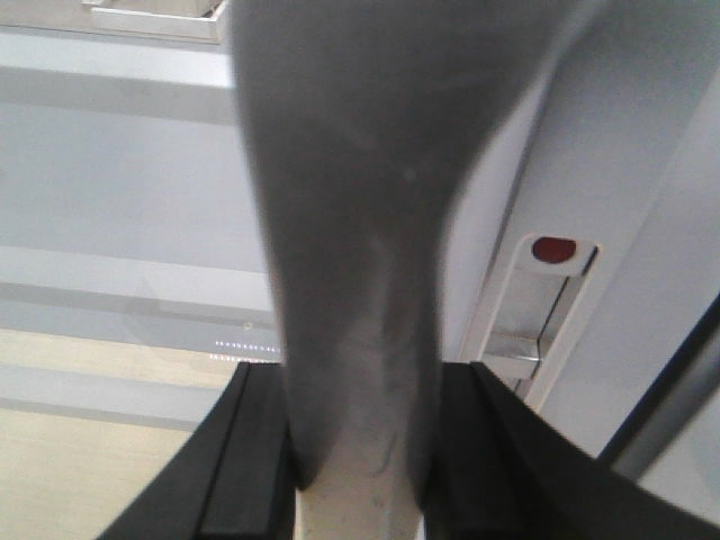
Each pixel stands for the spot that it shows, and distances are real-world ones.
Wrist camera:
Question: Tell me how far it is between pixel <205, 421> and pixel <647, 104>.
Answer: 138 mm

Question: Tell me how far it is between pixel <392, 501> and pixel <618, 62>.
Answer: 123 mm

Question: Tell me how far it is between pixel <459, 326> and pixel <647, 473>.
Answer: 103 mm

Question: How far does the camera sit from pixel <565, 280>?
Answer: 195 mm

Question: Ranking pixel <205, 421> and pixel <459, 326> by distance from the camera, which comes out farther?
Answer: pixel <459, 326>

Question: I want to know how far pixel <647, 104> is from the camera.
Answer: 152 mm

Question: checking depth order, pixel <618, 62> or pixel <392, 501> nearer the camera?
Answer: pixel <392, 501>

